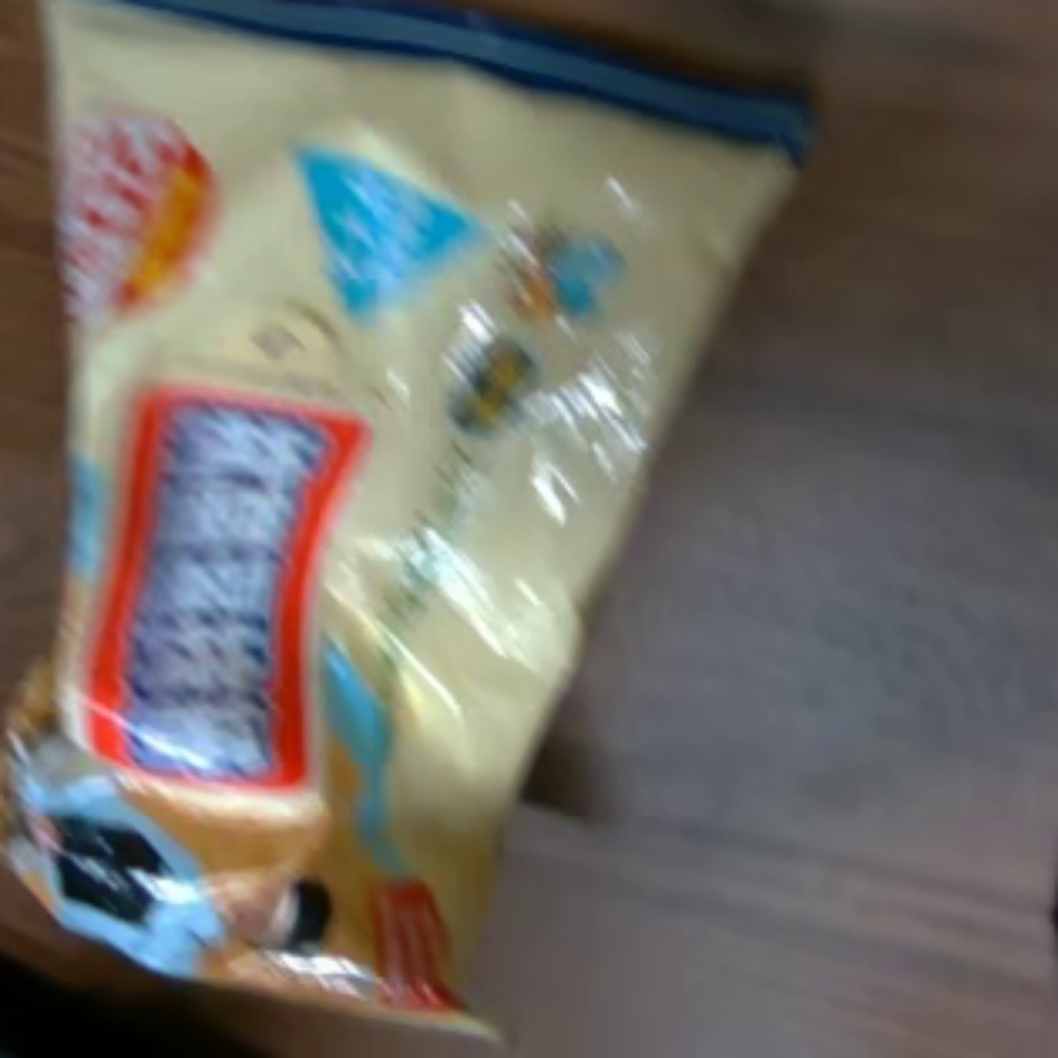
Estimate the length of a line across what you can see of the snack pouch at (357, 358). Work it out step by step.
Real span: about 19.5 cm
Opposite edges: (236, 983), (426, 4)
Span in pixels = sqrt((426 - 236)^2 + (983 - 4)^2) = 997 px
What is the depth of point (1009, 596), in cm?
19.3
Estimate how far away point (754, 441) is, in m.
0.201
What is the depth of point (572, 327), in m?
0.178
